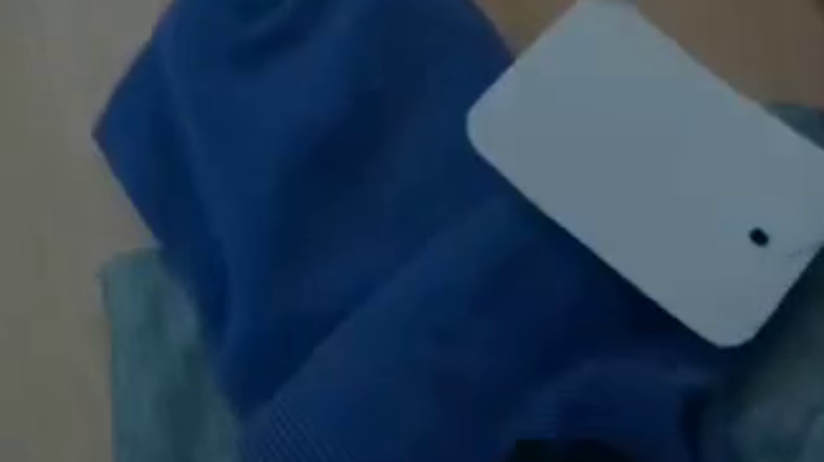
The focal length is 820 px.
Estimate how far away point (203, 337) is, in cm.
13.3
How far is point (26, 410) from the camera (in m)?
0.143
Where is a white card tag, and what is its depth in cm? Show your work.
Location: (668, 172)
Endpoints: (519, 60), (799, 271)
Size in pixels = √((799 - 519)² + (271 - 60)²) = 351 px
Actual size ≈ 5.1 cm
Distance from the camera = focal length · actual size / size in pixels = 820 · 5.1 / 351 = 11.9 cm
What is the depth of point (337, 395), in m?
0.112
